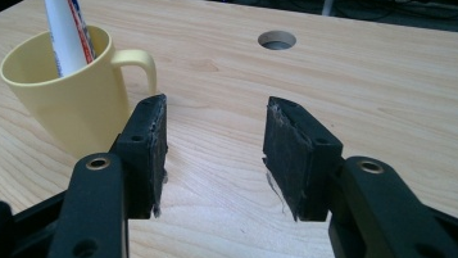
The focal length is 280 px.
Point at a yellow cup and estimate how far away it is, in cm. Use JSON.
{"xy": [77, 103], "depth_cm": 20.7}
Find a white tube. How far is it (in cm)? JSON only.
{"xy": [72, 41], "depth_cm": 20.8}
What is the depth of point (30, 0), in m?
0.59
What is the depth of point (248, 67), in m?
0.34
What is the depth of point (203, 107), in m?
0.30
